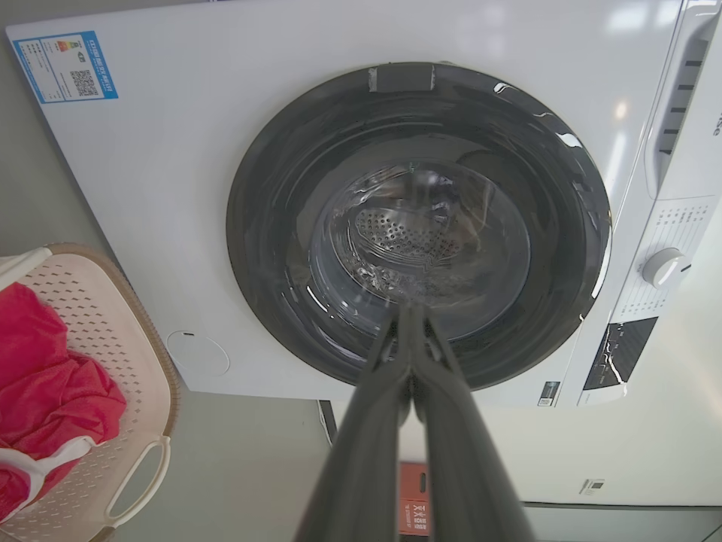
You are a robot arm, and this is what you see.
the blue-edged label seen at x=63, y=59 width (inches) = 2.6
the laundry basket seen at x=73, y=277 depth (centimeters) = 38.0
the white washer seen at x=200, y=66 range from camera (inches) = 14.5
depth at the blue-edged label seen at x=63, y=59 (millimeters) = 367
